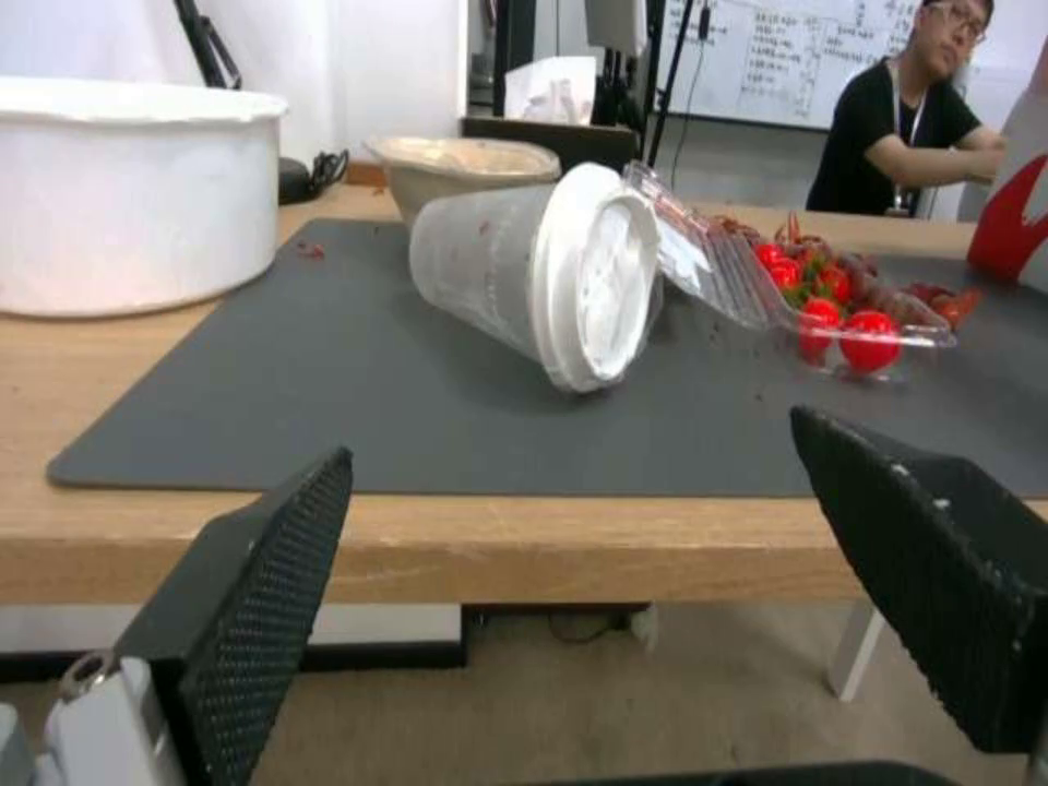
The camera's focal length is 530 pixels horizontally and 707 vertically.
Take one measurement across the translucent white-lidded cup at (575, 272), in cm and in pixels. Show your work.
Real span ≈ 12.6 cm
Edge pixels: (460, 197), (646, 318)
Apparent span = √((646 - 460)² + (318 - 197)²) = 222 px
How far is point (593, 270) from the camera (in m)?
0.257
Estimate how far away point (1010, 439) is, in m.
0.290
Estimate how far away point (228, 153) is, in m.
0.341
